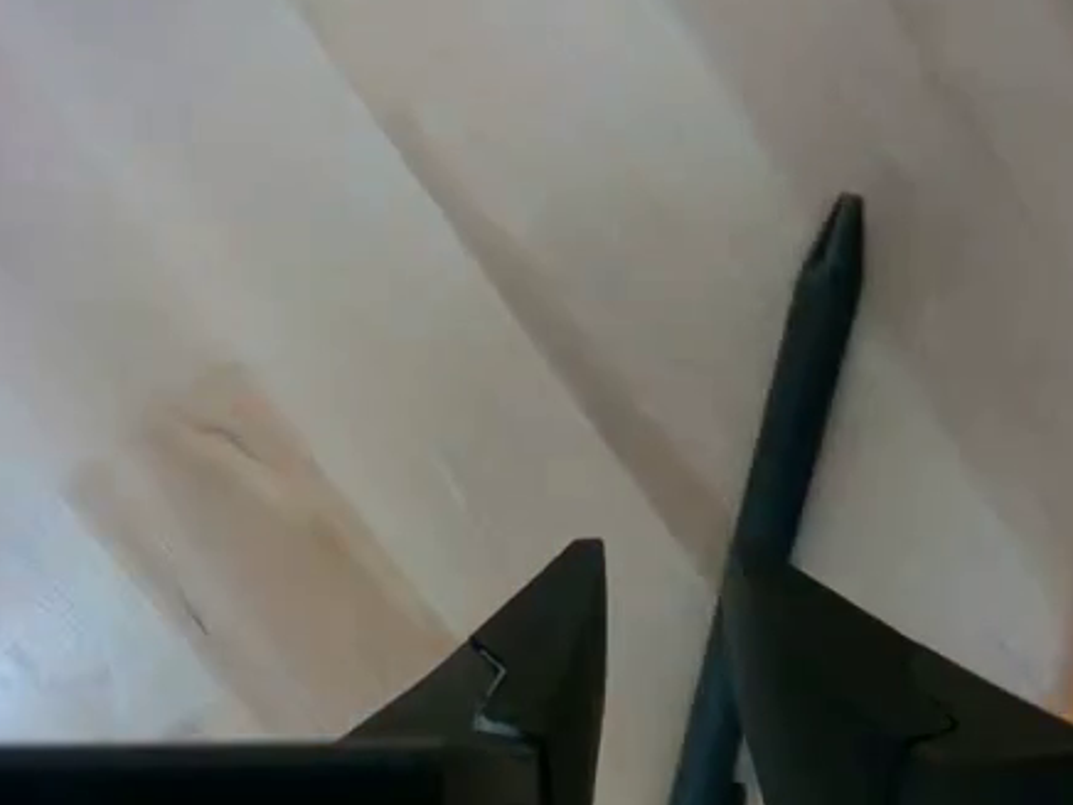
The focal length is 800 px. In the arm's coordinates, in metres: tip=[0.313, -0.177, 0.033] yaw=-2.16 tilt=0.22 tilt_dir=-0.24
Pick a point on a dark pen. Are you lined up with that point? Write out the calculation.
Dark pen: at (786, 454)
Where the gripper would land: (664, 522)
Gap right in the picture ≈ 0.020 m
Gap up in the picture ≈ 0.012 m
Picture right, in the arm's axes = (cos(yaw), sin(yaw)) = (cos(-2.16), sin(-2.16)) = (-0.556, -0.831)
Picture up, in the arm's axes = (-sin(yaw), cos(yaw)) = (0.831, -0.556)
Move = gap right · picture right + gap up · picture up = 0.020 · (-0.556, -0.831) + 0.012 · (0.831, -0.556) = (-0.001, -0.023) m
Goal = tip + move = (0.313, -0.177) + (-0.001, -0.023) = (0.312, -0.200) m
Distance to move = √((-0.001)² + (-0.023)²) = 0.023 m
Lined up (within 0.02 m)? 0.023 ≥ 0.02, so no
